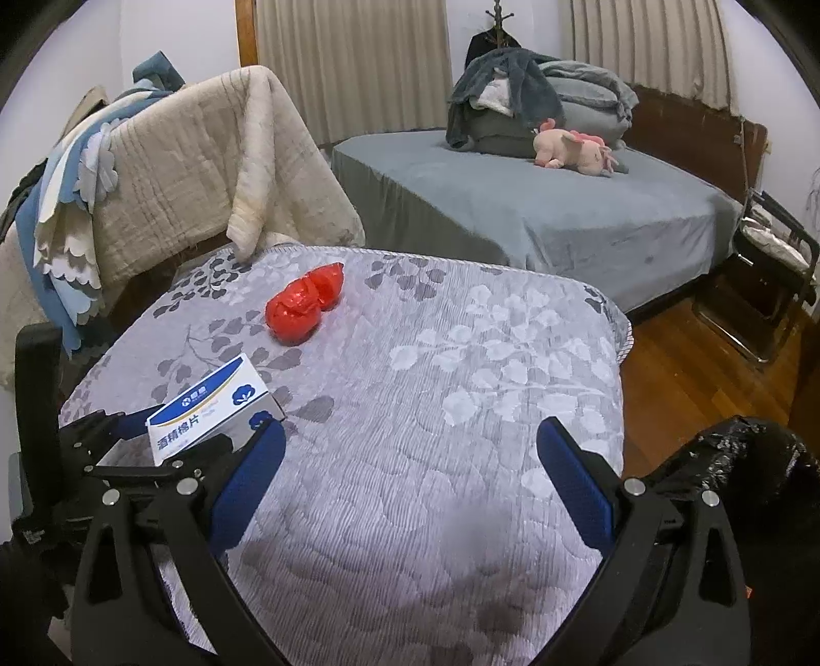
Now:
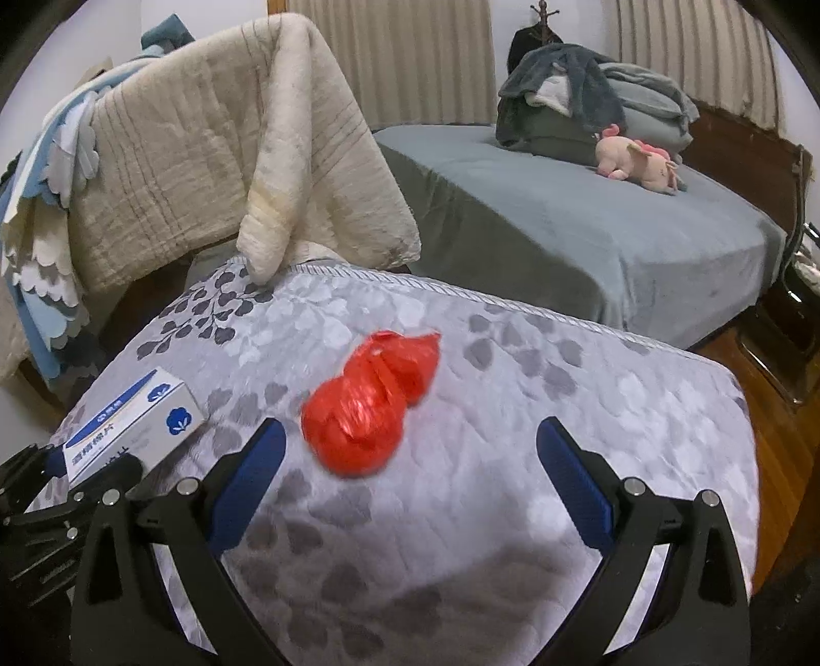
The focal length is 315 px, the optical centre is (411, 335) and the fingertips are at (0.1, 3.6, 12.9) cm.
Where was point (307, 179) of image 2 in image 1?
[273, 188]
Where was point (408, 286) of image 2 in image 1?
[338, 251]
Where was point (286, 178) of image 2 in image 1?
[258, 189]
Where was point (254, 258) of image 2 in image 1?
[239, 242]
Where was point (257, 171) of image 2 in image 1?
[238, 185]
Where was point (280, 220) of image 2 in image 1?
[255, 215]
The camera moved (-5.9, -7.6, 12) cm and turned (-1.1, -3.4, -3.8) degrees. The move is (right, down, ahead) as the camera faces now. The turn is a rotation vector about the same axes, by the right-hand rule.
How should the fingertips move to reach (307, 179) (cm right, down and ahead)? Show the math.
Match in image 1: (273, 188)
Lens distortion: too large to triangulate
Depth by eye: about 26.8 cm
Right of the camera: about -10.2 cm
Down from the camera: about -15.3 cm
Offset = (right, down, depth) - fingertips = (-10.2, -15.3, 26.8) - (0.1, 3.6, 12.9) = (-10.3, -18.9, 13.9) cm
Would the fingertips close on that exact spot? no
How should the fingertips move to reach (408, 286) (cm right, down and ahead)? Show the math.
Match in image 1: (338, 251)
Lens distortion: too large to triangulate
Depth by eye: about 25.5 cm
Right of the camera = (x - centre x) * depth / focal length = (408 - 411) * 25.5 / 315 = -0.2 cm
Down from the camera = (y - centre y) * depth / focal length = (286 - 335) * 25.5 / 315 = -4.0 cm
Offset = (right, down, depth) - fingertips = (-0.2, -4.0, 25.5) - (0.1, 3.6, 12.9) = (-0.3, -7.6, 12.6) cm
Would the fingertips close on that exact spot? no
